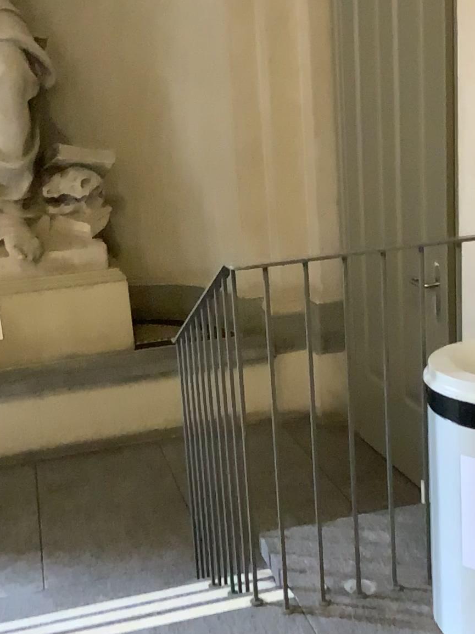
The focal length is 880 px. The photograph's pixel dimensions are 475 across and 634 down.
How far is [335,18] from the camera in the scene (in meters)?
4.47

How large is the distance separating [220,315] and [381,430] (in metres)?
2.22

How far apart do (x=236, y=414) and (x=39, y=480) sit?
253cm

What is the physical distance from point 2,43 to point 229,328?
9.53 feet

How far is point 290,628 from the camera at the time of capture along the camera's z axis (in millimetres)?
2387

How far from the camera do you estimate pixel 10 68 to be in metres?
4.64

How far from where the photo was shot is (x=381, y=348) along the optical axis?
4404 mm

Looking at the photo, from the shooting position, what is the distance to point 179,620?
247 cm

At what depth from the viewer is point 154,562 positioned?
12.1ft

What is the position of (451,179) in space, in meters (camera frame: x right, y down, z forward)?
(0.82, -0.53, 3.37)

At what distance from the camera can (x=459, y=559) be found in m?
2.19

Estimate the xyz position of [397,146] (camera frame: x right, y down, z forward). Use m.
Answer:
(0.72, -0.77, 3.97)

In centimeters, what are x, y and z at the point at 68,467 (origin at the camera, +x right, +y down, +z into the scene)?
(-92, 82, 477)

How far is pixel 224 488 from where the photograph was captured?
2533mm

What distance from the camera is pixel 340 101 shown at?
4504 mm
